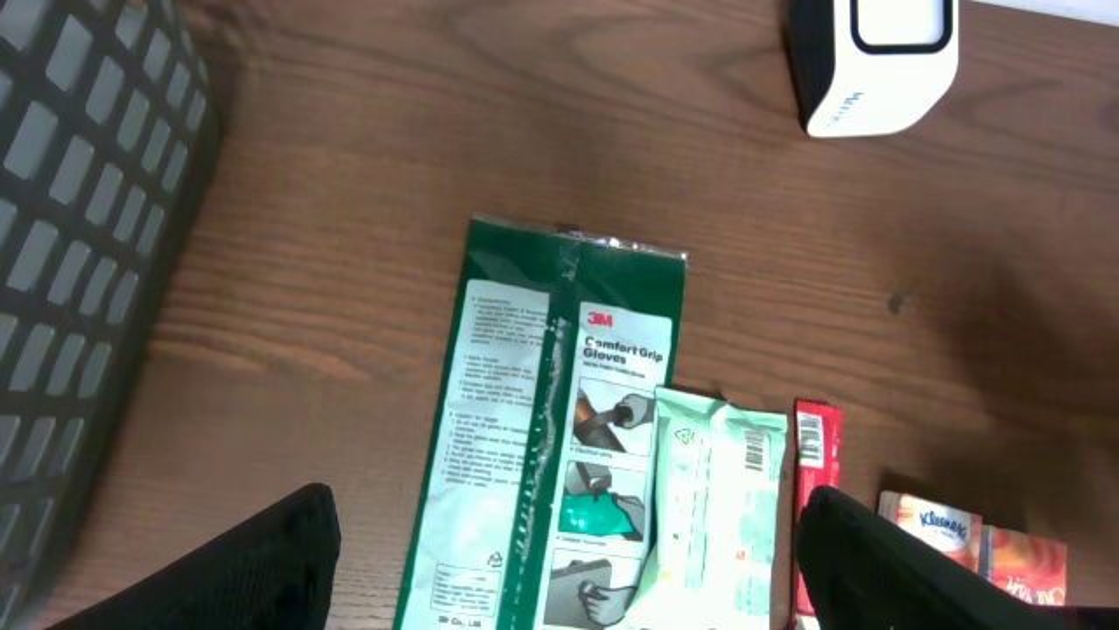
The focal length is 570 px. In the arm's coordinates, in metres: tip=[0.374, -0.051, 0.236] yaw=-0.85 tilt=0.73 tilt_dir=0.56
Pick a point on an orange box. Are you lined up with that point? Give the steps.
Orange box: pixel (946, 525)
Where the gripper would land, going straight down: (499, 481)
Gap right in the picture: about 0.257 m
Gap up in the picture: about -0.022 m
Picture right, in the arm's axes = (cos(yaw), sin(yaw)) = (cos(-0.85), sin(-0.85)) = (0.660, -0.751)
Picture up, in the arm's axes = (-sin(yaw), cos(yaw)) = (0.751, 0.660)
Move = gap right * picture right + gap up * picture up = 0.257 * (0.660, -0.751) + (-0.022) * (0.751, 0.660) = (0.153, -0.208) m
Target = tip + move = (0.374, -0.051) + (0.153, -0.208) = (0.527, -0.259) m
Distance to move = sqrt(0.153^2 + (-0.208)^2) = 0.258 m
Lined up (within 0.02 m)? 0.258 >= 0.02, so no
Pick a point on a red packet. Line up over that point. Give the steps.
Red packet: pixel (1023, 566)
Where the gripper would land, going straight down: (499, 481)
Gap right in the picture: about 0.298 m
Gap up in the picture: about -0.044 m
Picture right, in the arm's axes = (cos(yaw), sin(yaw)) = (cos(-0.85), sin(-0.85)) = (0.660, -0.751)
Picture up, in the arm's axes = (-sin(yaw), cos(yaw)) = (0.751, 0.660)
Move = gap right * picture right + gap up * picture up = 0.298 * (0.660, -0.751) + (-0.044) * (0.751, 0.660) = (0.164, -0.253) m
Target = tip + move = (0.374, -0.051) + (0.164, -0.253) = (0.538, -0.304) m
Distance to move = sqrt(0.164^2 + (-0.253)^2) = 0.302 m
Already lined up (within 0.02 m)? 0.302 >= 0.02, so no
